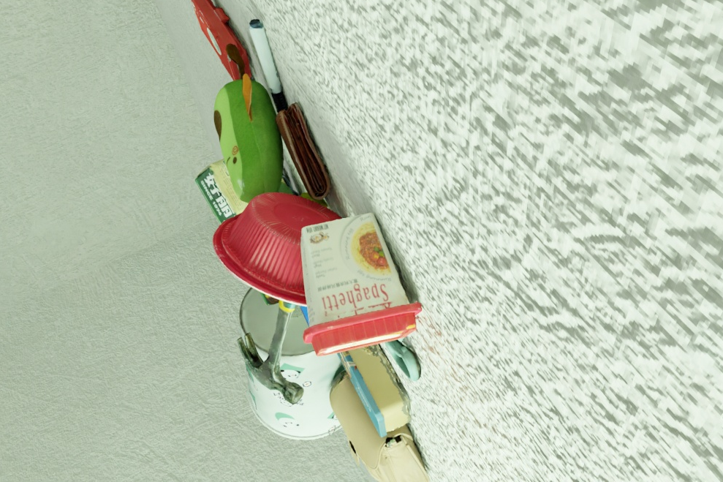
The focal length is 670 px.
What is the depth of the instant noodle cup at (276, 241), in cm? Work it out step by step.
Endpoints: (212, 238), (303, 275)
Real span ~ 11.8 cm
Apparent span = sqrt((303 - 212)**2 + (275 - 238)**2) = 98 px
Distance from the camera = focal length * real span / apparent span = 670 * 11.8 / 98 = 80.7 cm
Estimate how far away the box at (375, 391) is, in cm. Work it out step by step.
Endpoints: (358, 348), (399, 428)
Real span ~ 13.4 cm
Apparent span = sqrt((399 - 358)**2 + (428 - 348)**2) = 90 px
Distance from the camera = focal length * real span / apparent span = 670 * 13.4 / 90 = 99.8 cm
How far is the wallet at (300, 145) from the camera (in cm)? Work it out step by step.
Endpoints: (285, 108), (324, 198)
Real span ~ 12.4 cm
Apparent span = sqrt((324 - 285)**2 + (198 - 108)**2) = 98 px
Distance from the camera = focal length * real span / apparent span = 670 * 12.4 / 98 = 84.8 cm
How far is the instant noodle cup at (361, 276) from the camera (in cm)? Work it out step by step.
Endpoints: (361, 214), (361, 347)
Real span ~ 13.7 cm
Apparent span = 347 - 214 = 133 px
Distance from the camera = focal length * real span / apparent span = 670 * 13.7 / 133 = 69.0 cm
